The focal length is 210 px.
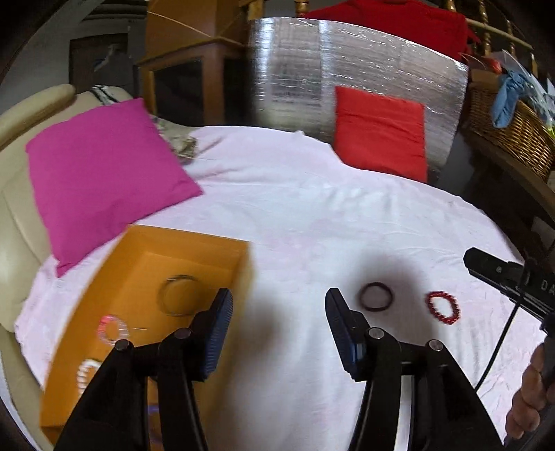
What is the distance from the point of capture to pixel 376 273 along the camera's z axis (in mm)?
291

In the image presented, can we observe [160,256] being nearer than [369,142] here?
Yes

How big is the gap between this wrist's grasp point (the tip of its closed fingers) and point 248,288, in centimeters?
12.6

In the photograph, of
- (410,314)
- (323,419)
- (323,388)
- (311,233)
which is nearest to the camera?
(323,419)

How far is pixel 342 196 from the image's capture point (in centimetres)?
46.3

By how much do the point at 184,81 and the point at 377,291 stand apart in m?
0.970

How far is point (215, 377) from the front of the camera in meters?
0.158

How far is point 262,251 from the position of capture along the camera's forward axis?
32.3 cm

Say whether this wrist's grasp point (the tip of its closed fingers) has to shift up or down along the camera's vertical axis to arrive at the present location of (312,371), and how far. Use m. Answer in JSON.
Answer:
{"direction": "down", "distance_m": 0.106}

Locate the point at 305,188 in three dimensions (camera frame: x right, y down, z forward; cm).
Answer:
(6.7, -11.6, 48.9)

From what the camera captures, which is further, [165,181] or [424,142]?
[424,142]

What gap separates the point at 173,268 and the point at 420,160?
0.884 m

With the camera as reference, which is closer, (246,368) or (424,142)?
(246,368)

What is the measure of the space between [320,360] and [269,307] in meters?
0.090

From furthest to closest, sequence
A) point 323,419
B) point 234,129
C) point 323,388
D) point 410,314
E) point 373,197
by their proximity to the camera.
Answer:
point 234,129, point 373,197, point 410,314, point 323,388, point 323,419

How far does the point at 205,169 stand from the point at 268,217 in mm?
270

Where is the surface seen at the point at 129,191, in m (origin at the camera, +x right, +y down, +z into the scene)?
(-0.292, -0.093, 0.340)

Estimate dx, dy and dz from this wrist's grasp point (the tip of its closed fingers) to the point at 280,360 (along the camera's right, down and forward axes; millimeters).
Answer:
(4, 97, 72)

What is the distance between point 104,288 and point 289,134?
60.3 cm

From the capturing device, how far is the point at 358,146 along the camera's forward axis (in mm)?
686

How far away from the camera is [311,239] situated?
344 millimetres

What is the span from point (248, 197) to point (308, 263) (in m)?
0.223

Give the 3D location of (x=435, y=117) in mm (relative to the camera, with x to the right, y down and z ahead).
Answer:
(723, -550, 650)

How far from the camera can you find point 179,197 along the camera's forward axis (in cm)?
43.1

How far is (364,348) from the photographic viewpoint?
0.069 metres

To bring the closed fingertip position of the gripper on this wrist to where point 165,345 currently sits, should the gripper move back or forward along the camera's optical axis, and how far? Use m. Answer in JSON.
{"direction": "back", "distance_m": 0.066}

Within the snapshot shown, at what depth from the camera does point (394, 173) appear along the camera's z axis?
67.1 centimetres
